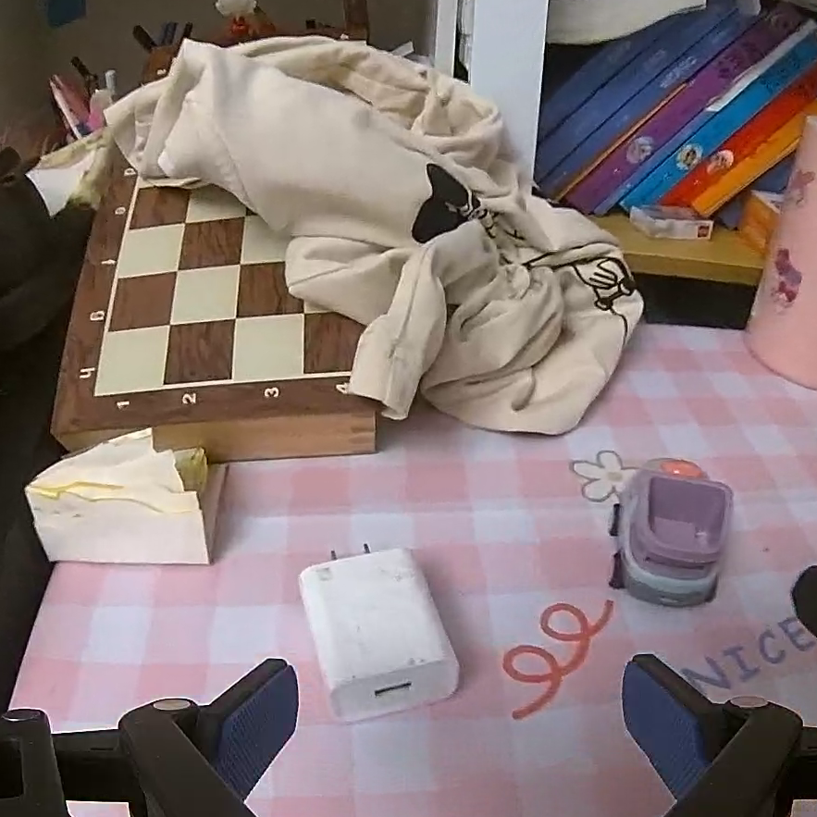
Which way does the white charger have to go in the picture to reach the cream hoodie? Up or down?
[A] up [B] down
A
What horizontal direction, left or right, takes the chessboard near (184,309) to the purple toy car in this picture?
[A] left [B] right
B
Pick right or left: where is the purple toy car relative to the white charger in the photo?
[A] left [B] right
B
